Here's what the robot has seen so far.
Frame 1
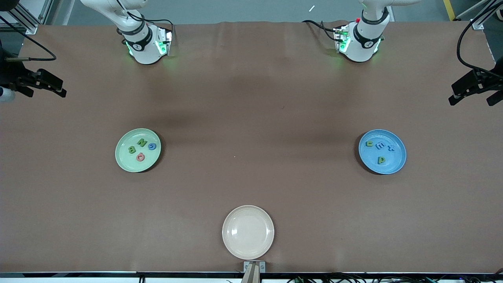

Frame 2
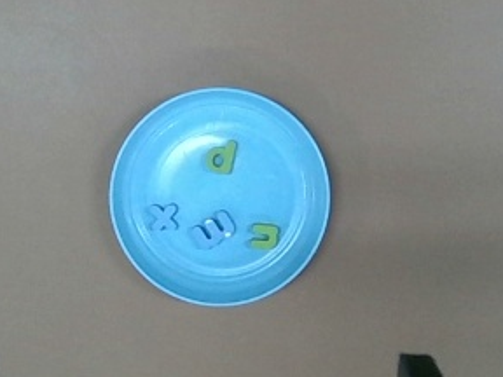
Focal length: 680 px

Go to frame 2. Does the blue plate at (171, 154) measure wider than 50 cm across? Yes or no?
no
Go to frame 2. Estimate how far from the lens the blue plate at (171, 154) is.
roughly 63.1 cm
